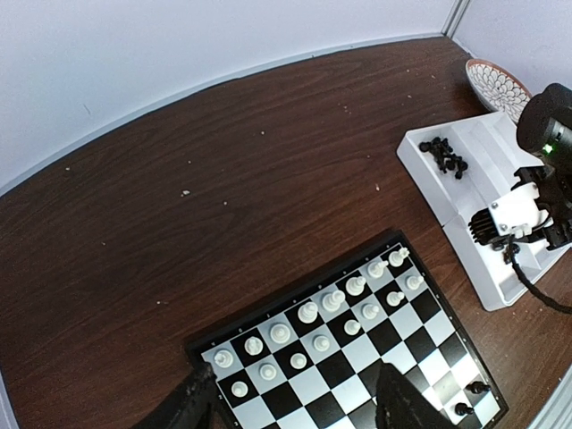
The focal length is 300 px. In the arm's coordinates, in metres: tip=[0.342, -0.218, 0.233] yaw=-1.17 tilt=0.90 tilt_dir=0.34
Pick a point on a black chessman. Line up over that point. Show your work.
Black chessman: at (461, 408)
Where the gripper would land: (279, 369)
Gap right in the picture ≈ 0.205 m
Gap up in the picture ≈ -0.063 m
Picture right, in the arm's axes = (cos(yaw), sin(yaw)) = (cos(-1.17), sin(-1.17)) = (0.390, -0.921)
Picture up, in the arm's axes = (-sin(yaw), cos(yaw)) = (0.921, 0.390)
Move = gap right × picture right + gap up × picture up = 0.205 × (0.390, -0.921) + (-0.063) × (0.921, 0.390) = (0.022, -0.213) m
New position = tip + move = (0.342, -0.218) + (0.022, -0.213) = (0.364, -0.431) m
Length of the move = √(0.022² + (-0.213)²) = 0.214 m
Lined up before the move (within 0.02 m)? 0.214 ≥ 0.02, so no
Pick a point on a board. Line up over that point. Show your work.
Board: at (417, 335)
Where the gripper would land: (279, 369)
Gap right in the picture ≈ 0.151 m
Gap up in the picture ≈ 0.031 m
Picture right, in the arm's axes = (cos(yaw), sin(yaw)) = (cos(-1.17), sin(-1.17)) = (0.390, -0.921)
Picture up, in the arm's axes = (-sin(yaw), cos(yaw)) = (0.921, 0.390)
Move = gap right × picture right + gap up × picture up = 0.151 × (0.390, -0.921) + 0.031 × (0.921, 0.390) = (0.087, -0.127) m
New position = tip + move = (0.342, -0.218) + (0.087, -0.127) = (0.429, -0.345) m
Length of the move = √(0.087² + (-0.127)²) = 0.154 m
Lined up before the move (within 0.02 m)? 0.154 ≥ 0.02, so no
